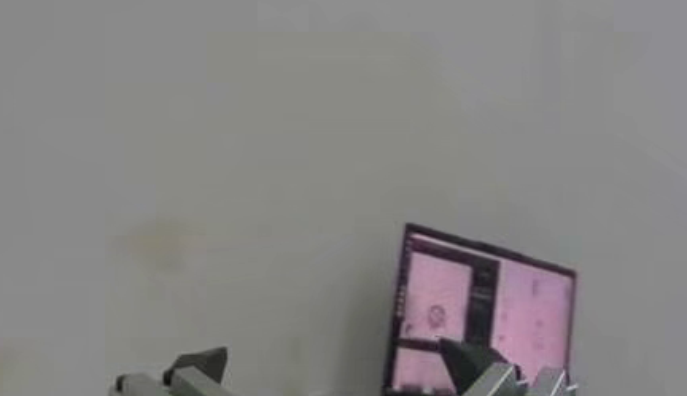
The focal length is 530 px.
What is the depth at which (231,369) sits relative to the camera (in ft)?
2.125

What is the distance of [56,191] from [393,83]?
467 millimetres

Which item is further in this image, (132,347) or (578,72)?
(578,72)

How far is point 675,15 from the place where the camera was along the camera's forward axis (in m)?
1.040

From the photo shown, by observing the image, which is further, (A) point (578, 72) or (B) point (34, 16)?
(A) point (578, 72)

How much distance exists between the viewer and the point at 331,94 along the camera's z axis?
731mm

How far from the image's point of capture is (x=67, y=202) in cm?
58.1

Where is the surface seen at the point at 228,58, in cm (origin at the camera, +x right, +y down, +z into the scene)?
(-14.7, -17.7, 67.2)

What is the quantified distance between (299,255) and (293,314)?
3.07 inches

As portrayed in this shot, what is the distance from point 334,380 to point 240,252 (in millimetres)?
220

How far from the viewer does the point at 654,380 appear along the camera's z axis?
3.170 feet

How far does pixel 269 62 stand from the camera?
695mm

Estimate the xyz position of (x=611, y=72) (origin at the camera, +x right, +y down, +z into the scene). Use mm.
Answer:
(468, -219, 961)

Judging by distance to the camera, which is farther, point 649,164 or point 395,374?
point 649,164

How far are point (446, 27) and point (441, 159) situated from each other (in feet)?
0.656

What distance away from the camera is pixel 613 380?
923 millimetres

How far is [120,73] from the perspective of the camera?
2.018ft
